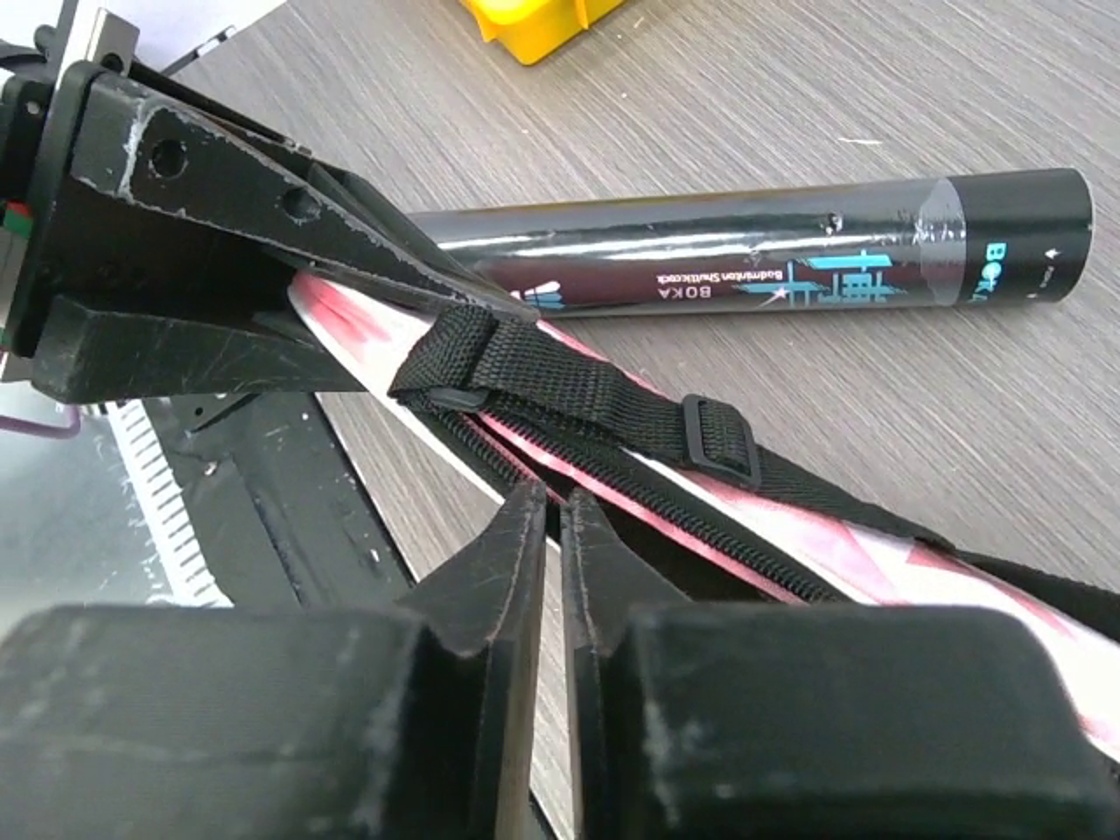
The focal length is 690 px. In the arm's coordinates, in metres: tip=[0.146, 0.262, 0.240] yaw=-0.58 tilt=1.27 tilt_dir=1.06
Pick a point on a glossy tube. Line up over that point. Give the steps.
Glossy tube: at (970, 240)
Spot straight below the gripper: (549, 501)
Error right in the picture ≈ 0.167 m
Error up in the picture ≈ 0.165 m
Picture right, in the arm's axes = (cos(yaw), sin(yaw)) = (cos(-0.58), sin(-0.58)) = (0.836, -0.548)
Picture up, in the arm's axes = (-sin(yaw), cos(yaw)) = (0.548, 0.836)
Move = error right × picture right + error up × picture up = 0.167 × (0.836, -0.548) + 0.165 × (0.548, 0.836) = (0.230, 0.046) m
Target = tip + move = (0.146, 0.262) + (0.230, 0.046) = (0.376, 0.308) m
Distance to move = √(0.230² + 0.046²) = 0.235 m
Lined up before moving (within 0.02 m)? 0.235 ≥ 0.02, so no
